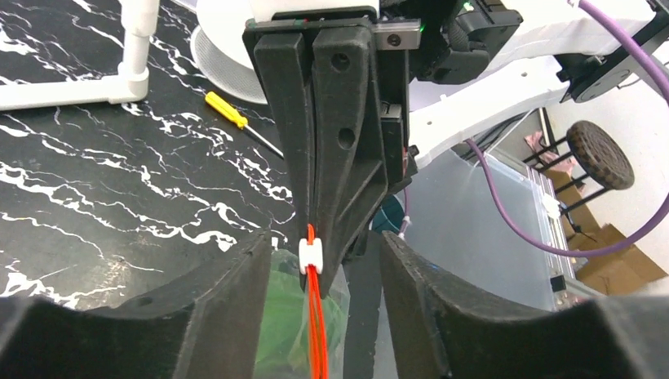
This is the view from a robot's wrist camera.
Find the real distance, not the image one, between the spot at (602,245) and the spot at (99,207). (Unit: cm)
237 cm

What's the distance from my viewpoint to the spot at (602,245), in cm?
195 cm

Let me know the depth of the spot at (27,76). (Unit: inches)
16 in

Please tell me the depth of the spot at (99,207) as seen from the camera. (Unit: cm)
38 cm

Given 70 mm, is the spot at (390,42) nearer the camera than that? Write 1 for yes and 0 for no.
0

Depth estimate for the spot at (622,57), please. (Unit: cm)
36 cm

